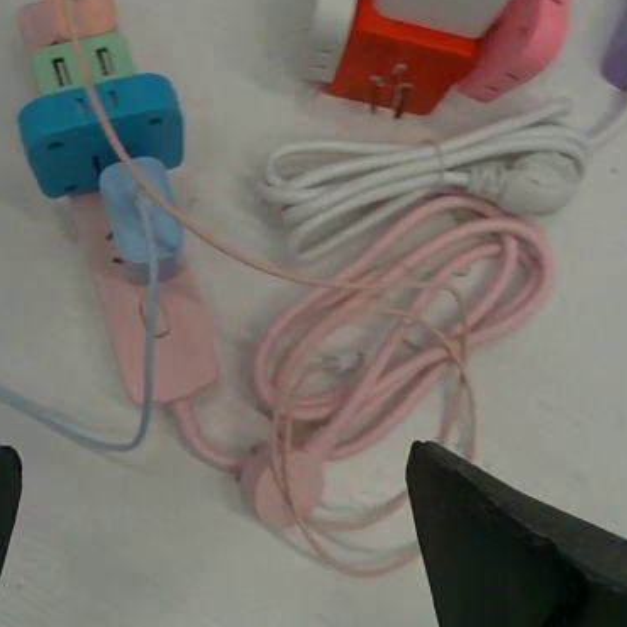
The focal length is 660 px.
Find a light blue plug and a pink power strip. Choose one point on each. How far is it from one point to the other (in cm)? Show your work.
Light blue plug: pixel (117, 188), depth ≈ 26.0 cm
Pink power strip: pixel (524, 41), depth ≈ 28.4 cm
Offset in the image plane ≈ 18.5 cm
Depth offset = 28.4 - 26.0 = 2.4 cm
Straight-line distance = √(offset in the image plane² + depth offset²) = √(18.5² + 2.4²) = 18.7 cm
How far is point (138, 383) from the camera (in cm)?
29.8
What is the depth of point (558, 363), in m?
0.349
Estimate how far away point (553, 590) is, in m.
0.081
